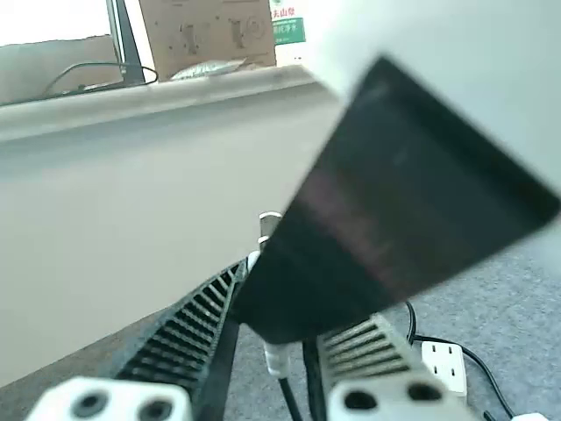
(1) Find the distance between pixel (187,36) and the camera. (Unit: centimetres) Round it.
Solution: 45 centimetres
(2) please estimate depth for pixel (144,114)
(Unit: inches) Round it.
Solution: 16 inches
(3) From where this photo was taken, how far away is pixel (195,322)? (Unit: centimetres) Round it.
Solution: 10 centimetres
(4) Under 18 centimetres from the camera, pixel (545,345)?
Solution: no
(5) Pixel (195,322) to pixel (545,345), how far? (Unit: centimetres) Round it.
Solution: 34 centimetres
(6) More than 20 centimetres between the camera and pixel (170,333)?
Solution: no
